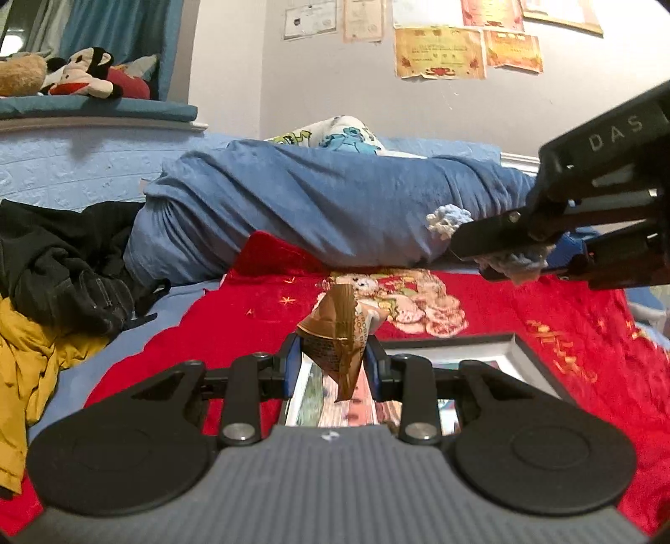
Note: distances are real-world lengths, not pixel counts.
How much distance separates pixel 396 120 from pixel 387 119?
0.04 meters

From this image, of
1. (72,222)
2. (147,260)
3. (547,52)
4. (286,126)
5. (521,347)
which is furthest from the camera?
(286,126)

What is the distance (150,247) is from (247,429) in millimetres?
697

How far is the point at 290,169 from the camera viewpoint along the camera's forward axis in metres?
0.69

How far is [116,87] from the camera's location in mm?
602

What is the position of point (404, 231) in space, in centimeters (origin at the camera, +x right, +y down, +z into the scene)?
(16.4, -7.9, 68.7)

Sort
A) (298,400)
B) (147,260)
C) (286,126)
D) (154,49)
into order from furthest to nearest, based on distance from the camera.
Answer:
(286,126)
(154,49)
(147,260)
(298,400)

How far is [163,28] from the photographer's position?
2.861 feet

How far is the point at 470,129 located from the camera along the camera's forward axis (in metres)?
1.08

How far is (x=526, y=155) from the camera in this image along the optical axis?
102.0 cm

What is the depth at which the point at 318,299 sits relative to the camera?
1.976ft

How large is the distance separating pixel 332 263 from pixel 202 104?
868mm

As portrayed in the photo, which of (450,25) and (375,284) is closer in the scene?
(375,284)

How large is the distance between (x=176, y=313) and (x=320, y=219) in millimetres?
368

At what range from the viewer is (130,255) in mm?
639

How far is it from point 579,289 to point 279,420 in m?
0.71

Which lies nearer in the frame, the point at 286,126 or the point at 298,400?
the point at 298,400

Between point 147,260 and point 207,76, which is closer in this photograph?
point 147,260

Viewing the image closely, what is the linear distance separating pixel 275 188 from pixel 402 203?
11.15 inches

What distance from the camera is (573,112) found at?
0.87m

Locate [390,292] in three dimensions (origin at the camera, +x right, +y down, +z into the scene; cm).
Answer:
(12.3, 5.5, 64.7)

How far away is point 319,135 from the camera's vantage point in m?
1.12

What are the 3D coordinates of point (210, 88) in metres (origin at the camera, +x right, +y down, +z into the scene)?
(-0.491, -0.723, 1.056)
